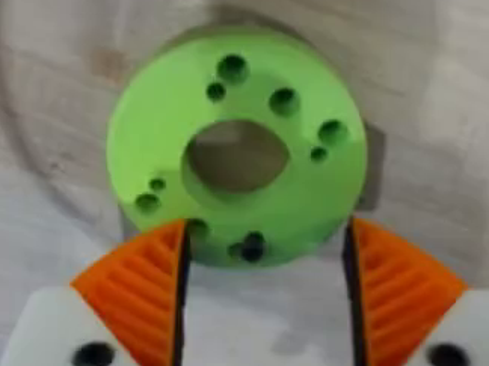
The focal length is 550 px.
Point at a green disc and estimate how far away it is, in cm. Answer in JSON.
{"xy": [239, 73], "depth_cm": 17.4}
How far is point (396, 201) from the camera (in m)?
0.22
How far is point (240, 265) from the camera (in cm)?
21.0
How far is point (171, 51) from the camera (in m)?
0.17
